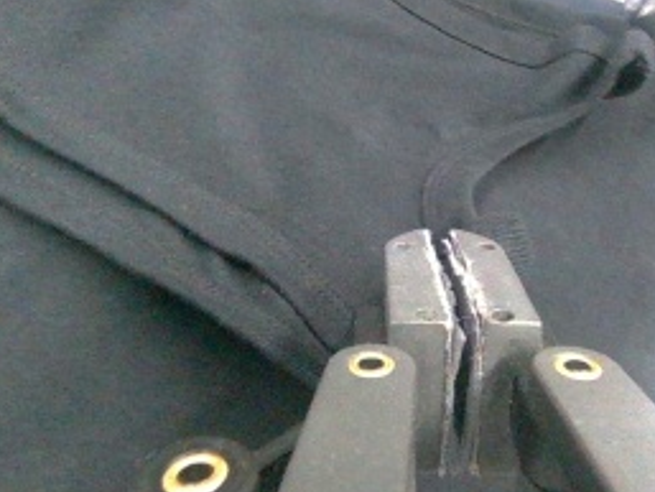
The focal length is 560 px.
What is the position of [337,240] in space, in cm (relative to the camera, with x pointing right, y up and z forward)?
(0.4, 0.2, 17.8)

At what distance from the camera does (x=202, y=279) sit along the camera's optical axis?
16.2 cm

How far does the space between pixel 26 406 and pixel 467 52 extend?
213mm

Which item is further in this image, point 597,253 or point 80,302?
point 597,253

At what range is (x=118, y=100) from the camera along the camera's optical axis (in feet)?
0.660

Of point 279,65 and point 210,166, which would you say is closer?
point 210,166

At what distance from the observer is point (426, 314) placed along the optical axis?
86 mm

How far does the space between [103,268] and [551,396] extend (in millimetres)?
134

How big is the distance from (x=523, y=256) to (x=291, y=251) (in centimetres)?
7.9

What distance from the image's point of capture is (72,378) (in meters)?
0.147

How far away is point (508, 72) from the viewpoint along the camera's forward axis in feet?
0.783

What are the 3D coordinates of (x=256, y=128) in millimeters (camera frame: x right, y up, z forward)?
(-25, 42, 204)

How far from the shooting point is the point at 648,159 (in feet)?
0.721

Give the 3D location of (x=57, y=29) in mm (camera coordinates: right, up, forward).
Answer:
(-97, 78, 210)

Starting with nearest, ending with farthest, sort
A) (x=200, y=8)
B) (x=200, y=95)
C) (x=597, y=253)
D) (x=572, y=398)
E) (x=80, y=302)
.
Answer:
(x=572, y=398) → (x=80, y=302) → (x=597, y=253) → (x=200, y=95) → (x=200, y=8)

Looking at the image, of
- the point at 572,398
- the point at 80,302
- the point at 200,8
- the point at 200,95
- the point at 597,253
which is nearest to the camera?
the point at 572,398

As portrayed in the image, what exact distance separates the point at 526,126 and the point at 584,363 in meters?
0.163

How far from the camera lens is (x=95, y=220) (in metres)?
0.172

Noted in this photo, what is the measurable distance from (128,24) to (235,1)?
0.048 meters

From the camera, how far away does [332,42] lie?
239 millimetres

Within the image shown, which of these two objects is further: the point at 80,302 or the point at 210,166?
the point at 210,166

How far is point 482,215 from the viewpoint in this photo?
0.193 meters

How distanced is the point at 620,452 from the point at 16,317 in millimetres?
151
